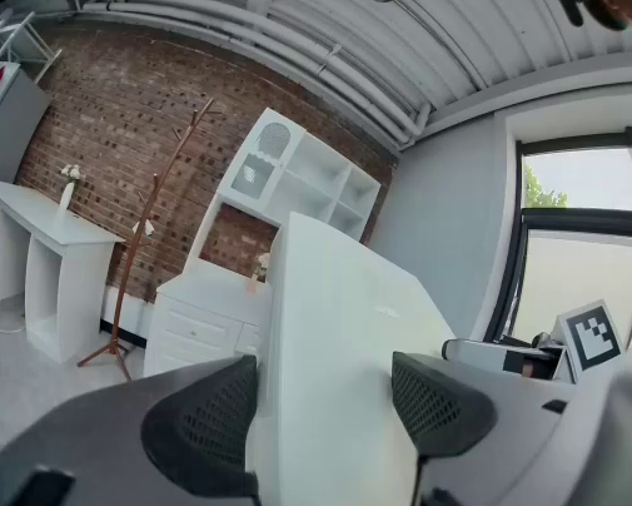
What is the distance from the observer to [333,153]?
127.2 cm

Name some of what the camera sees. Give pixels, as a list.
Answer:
- brick wall (109, 140)

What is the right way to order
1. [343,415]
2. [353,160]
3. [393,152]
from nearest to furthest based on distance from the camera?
1. [343,415]
2. [353,160]
3. [393,152]

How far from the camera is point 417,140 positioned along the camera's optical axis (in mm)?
1692

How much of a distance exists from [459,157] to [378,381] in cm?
174.7

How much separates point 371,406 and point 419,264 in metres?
1.315

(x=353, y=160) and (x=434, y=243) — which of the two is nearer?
(x=434, y=243)

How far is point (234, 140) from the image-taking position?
4.215 ft

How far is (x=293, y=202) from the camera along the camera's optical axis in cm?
141.3

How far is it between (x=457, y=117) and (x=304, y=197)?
58.45 inches

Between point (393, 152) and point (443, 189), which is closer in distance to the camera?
point (443, 189)

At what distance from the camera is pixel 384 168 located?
1797 mm

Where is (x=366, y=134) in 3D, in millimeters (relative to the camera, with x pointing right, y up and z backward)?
(491, 1191, -1693)

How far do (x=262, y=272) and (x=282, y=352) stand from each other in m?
1.223

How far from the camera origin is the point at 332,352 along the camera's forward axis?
9.3cm

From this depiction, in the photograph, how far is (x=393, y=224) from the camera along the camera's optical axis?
1.572 m

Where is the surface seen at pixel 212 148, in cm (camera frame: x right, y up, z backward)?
(-77.9, 78.5, -123.1)

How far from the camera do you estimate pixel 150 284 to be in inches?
44.74
